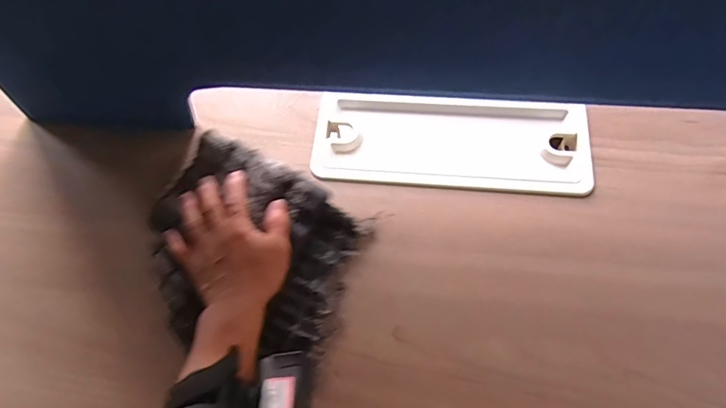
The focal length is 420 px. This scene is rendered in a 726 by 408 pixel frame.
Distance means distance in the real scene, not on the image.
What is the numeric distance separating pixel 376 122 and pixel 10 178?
0.403 m

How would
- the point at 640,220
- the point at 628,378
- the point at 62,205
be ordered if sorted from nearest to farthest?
the point at 628,378 → the point at 640,220 → the point at 62,205

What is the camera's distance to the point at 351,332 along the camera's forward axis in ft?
1.249

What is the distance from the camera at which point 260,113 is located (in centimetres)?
47.2

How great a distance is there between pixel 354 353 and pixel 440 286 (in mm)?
99

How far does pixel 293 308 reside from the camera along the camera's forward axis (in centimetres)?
38.8

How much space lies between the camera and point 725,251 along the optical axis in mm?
385

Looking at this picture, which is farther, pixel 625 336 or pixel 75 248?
pixel 75 248

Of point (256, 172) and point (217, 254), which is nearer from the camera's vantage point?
point (217, 254)

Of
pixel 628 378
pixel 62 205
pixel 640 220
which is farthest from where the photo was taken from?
pixel 62 205

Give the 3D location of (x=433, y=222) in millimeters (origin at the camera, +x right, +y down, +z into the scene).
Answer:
(69, 18, 414)

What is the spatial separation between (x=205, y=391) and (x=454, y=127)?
0.339 meters

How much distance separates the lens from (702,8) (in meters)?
0.263

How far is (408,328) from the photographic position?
38.1 cm

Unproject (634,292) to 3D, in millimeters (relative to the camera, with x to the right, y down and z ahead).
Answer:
(242, 79, 377)

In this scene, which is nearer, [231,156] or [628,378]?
[628,378]

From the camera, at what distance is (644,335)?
36.3 cm

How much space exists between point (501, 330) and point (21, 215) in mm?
498

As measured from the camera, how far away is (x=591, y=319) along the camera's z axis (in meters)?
0.372

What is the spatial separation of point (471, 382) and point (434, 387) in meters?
0.033

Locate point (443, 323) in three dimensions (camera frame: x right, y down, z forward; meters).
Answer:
(0.073, 0.108, 0.381)

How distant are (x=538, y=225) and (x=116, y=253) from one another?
1.387 feet

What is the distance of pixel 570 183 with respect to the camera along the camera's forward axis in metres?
0.417
